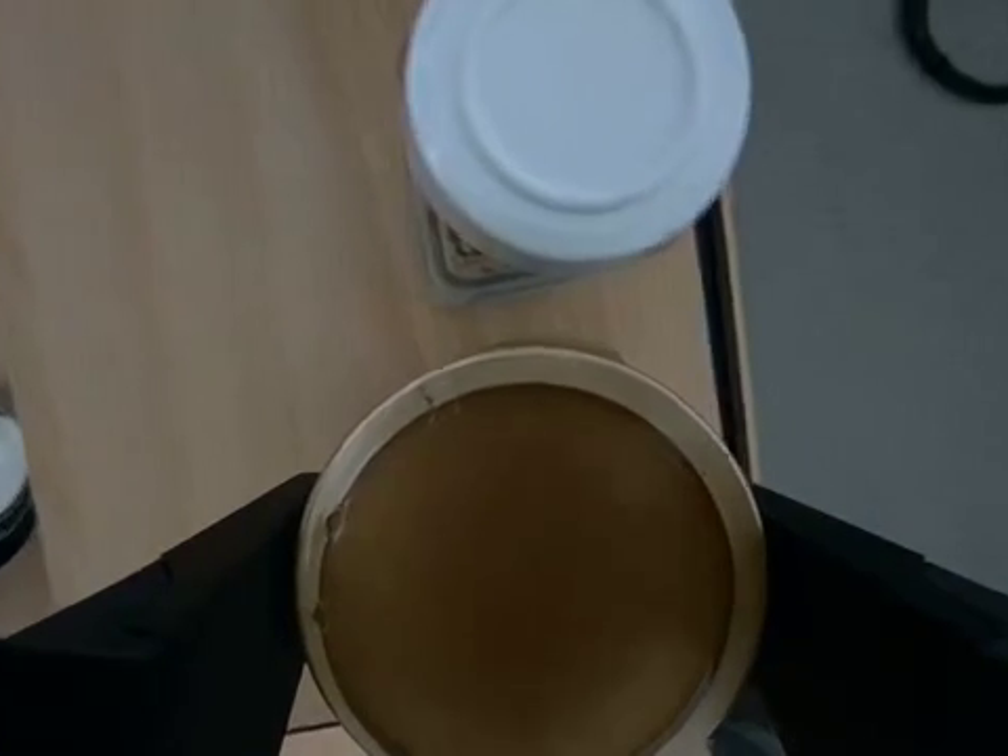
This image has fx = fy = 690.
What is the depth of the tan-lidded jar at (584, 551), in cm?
8.6
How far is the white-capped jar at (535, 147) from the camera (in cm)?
9.0
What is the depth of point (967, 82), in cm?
113.4
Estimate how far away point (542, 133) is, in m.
0.086
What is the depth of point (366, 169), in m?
0.190
